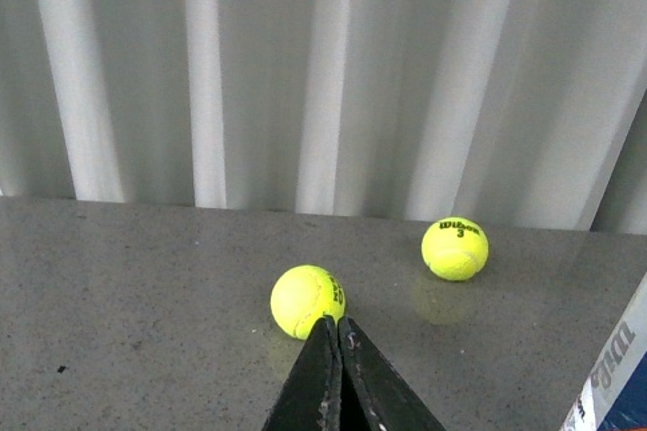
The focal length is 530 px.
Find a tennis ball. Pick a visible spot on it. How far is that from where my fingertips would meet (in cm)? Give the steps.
Where the fingertips would meet: at (325, 338), depth ≈ 10.2 cm
Tennis ball: at (307, 300), depth ≈ 45.6 cm
Forward = object depth − fingertip depth = 45.6 − 10.2 = 35.4 cm
Right of the fingertips ≈ 1.6 cm
Down from the fingertips ≈ 4.2 cm
Straight-line distance = √(forward² + right² + down²) = √(35.4² + 1.6² + 4.2²) = 35.7 cm
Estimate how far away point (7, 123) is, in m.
0.641
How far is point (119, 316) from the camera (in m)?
0.498
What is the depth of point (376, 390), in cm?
7.7
